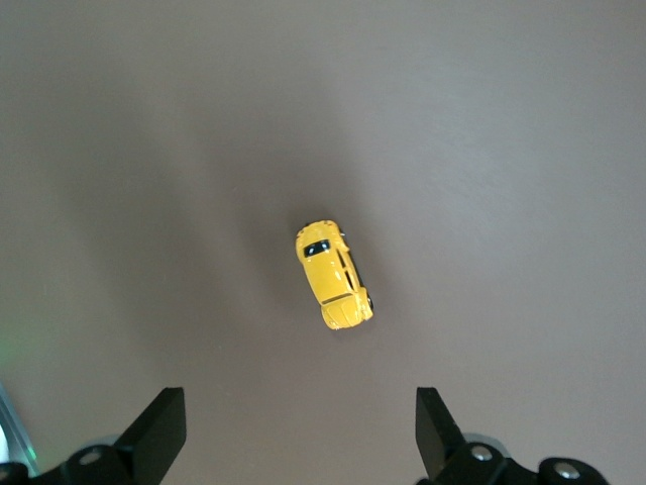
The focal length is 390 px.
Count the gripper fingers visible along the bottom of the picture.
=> Two gripper fingers
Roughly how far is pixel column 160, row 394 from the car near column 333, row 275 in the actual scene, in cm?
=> Somewhere around 21.7 centimeters.
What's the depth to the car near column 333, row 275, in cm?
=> Maybe 34.7 centimeters.
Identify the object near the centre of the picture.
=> It is a small yellow toy car.
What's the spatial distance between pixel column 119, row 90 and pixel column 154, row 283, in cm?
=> Around 19.7 centimeters, point to point.
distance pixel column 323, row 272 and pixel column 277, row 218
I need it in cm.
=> 7.6 centimeters or so.
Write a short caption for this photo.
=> Yellow toy car on a plain grey surface
